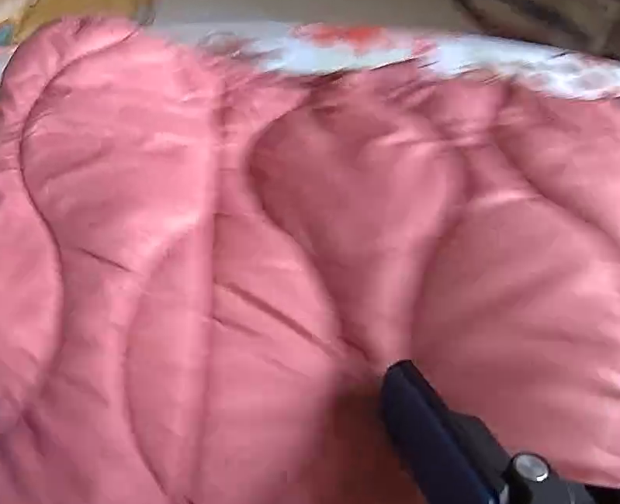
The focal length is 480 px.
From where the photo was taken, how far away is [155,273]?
0.423 feet

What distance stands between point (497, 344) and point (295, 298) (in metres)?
0.06

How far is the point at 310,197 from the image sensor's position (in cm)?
15.7

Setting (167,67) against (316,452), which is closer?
(316,452)

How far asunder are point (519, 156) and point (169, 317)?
0.466 ft

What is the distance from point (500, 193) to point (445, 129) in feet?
0.13

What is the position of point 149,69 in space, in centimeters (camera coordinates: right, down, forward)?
(-6.4, -7.6, 18.0)

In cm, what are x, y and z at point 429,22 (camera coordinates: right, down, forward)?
(20.8, -35.2, 68.6)

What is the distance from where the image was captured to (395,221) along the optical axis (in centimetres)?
15.1

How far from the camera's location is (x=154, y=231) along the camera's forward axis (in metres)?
0.14

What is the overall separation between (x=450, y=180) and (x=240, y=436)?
110mm

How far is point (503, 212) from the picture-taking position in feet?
0.51

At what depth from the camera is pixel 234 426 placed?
11.1cm

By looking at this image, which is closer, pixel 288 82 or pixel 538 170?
pixel 538 170

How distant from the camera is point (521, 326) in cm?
12.9

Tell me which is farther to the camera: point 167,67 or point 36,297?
point 167,67

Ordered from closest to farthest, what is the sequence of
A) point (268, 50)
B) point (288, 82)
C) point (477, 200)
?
point (477, 200), point (288, 82), point (268, 50)

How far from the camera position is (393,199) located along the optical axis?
156mm

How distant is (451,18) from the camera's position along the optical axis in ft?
2.31

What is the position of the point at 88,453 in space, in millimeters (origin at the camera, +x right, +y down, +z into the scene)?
(-50, 49, 97)

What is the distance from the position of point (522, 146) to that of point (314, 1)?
2.083 ft

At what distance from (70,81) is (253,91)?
0.08 meters

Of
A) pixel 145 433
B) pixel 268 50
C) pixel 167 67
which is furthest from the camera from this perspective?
pixel 268 50
